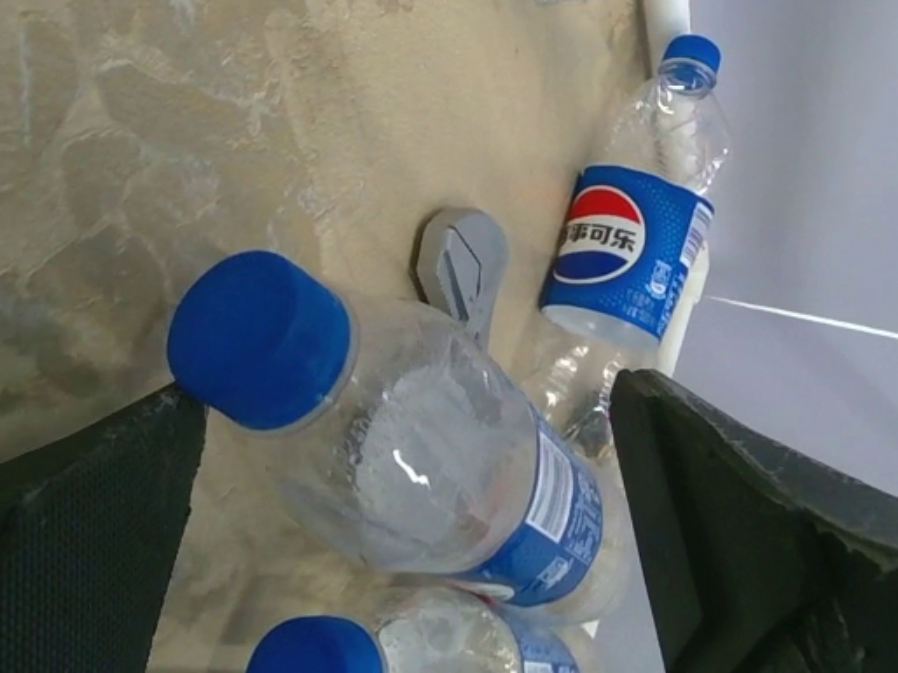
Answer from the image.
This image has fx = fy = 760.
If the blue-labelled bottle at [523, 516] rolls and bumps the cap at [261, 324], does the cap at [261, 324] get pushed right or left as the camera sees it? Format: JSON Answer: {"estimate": "left"}
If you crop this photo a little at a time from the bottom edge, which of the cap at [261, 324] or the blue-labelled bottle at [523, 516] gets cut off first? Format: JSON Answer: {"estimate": "the blue-labelled bottle"}
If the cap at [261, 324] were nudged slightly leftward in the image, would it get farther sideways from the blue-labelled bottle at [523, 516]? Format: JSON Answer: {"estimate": "yes"}
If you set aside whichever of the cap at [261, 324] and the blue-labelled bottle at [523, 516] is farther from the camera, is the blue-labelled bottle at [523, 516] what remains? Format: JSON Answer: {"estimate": "no"}
